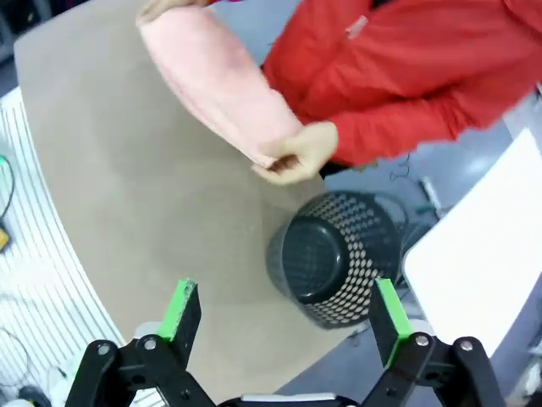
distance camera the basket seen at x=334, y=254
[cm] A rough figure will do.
About 73 centimetres from the camera.
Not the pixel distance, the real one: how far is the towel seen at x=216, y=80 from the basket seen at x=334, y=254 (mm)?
482 millimetres
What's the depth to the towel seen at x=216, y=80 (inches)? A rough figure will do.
Estimated at 19 inches.
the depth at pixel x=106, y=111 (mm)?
Depth: 640 millimetres.
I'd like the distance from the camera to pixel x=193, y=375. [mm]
602 millimetres from the camera.
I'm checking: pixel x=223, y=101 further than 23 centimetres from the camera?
yes
